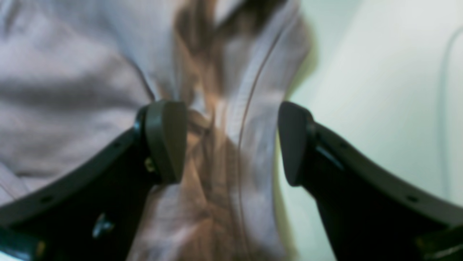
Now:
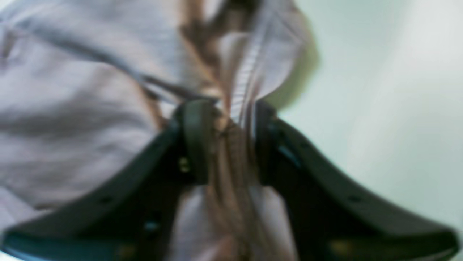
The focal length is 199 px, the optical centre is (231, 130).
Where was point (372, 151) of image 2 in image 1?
[342, 82]
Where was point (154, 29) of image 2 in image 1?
out of view
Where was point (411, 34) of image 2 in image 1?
out of view
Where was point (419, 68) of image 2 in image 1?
[379, 11]
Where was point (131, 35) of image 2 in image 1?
out of view
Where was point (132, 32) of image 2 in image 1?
out of view
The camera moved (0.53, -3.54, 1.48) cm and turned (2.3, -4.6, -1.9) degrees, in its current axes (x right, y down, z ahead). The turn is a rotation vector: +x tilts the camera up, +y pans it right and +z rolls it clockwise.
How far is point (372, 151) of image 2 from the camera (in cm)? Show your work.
Same point in image 1: (342, 82)
Lens distortion: small
Corrected for the turn = (342, 82) rotated by (-2.3, 4.6, 1.9) degrees = (364, 92)
Parallax in y = 92 - 151 = -59 px
Pixels from centre = 92 - 130 = -38 px
Depth = (focal length × move down - pixels from centre × move ahead) / parallax = (199 × (-3.54) - (-38) × 1.48) / (-59) = (-704.46 - (-56.24)) / (-59) = -648.22 / (-59) = 11.0 cm
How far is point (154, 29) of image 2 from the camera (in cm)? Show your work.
Same point in image 1: out of view, so can't triangulate
Depth by eye ≈ 10.7 cm
